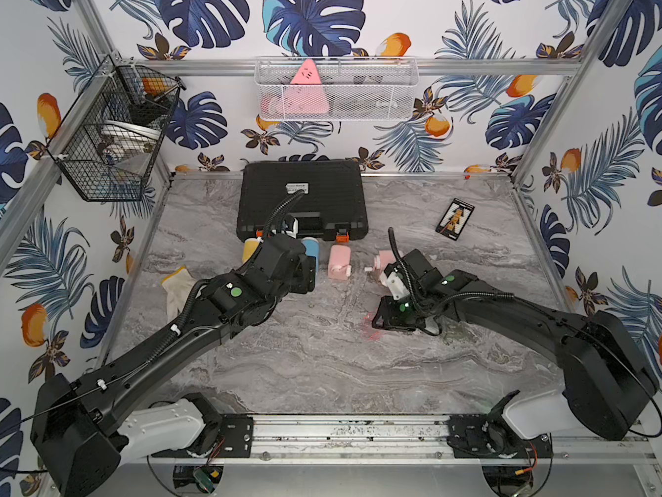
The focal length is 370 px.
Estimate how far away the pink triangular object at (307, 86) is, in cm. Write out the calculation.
Edges: (307, 59), (307, 114)
Physical size: about 13.2 cm
Size in the image = 114 - 59 = 55 px
Depth = focal length * physical size / size in the image = 370 * 13.2 / 55 = 88.8 cm
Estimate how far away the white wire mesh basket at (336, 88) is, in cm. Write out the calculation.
Edges: (336, 56), (336, 120)
Physical size: about 16.4 cm
Size in the image = 120 - 56 = 64 px
Depth = focal length * physical size / size in the image = 370 * 16.4 / 64 = 94.8 cm
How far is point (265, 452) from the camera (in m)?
0.744
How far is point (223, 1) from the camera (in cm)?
84.3
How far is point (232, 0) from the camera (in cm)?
84.1
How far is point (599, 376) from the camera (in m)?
0.433
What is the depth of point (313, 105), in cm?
90.3
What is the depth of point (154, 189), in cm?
122.1
